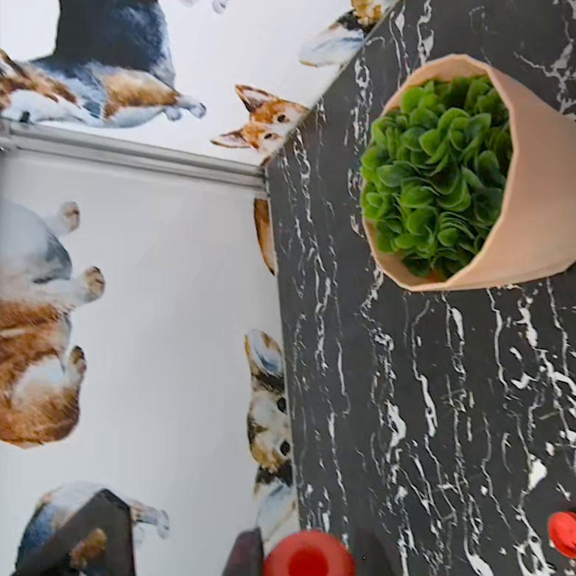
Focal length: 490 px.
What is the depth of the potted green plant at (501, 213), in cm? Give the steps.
Real span ≈ 15.8 cm
Edges: (373, 124), (572, 263)
Apparent span = √((572 - 373)² + (263 - 124)²) = 243 px
Distance = focal length × real span / apparent span = 490 × 15.8 / 243 = 31.9 cm
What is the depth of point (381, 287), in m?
0.539
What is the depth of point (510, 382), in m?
0.390
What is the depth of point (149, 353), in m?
0.692
